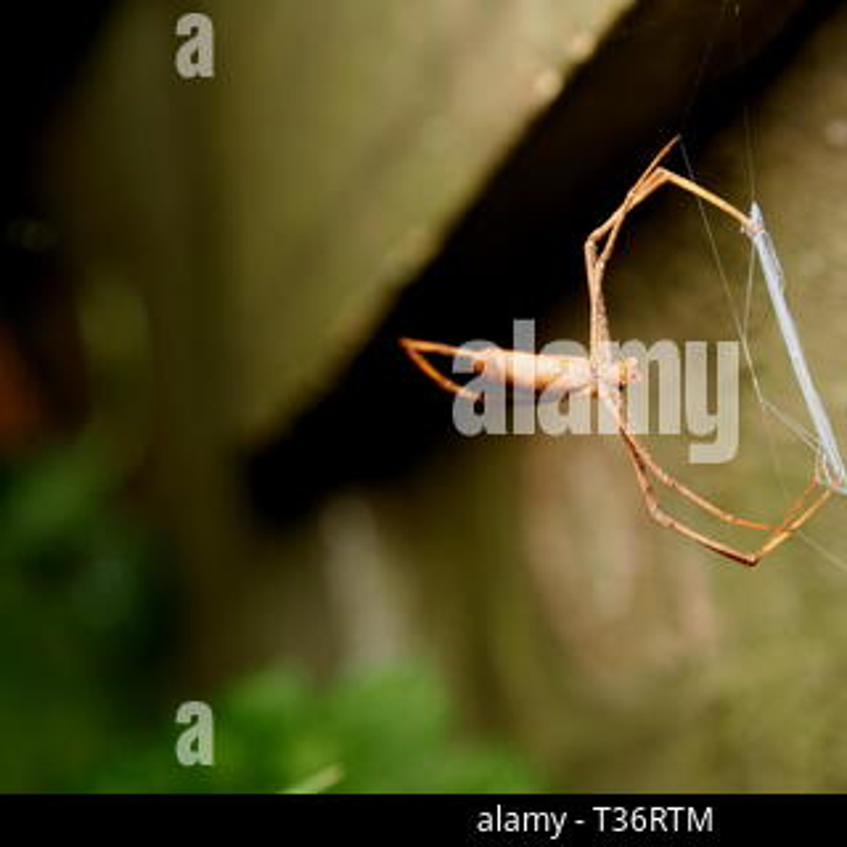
Q1. what depth is the spider at pixel (618, 377) at
Give it in cm.
A1. 19.3 cm

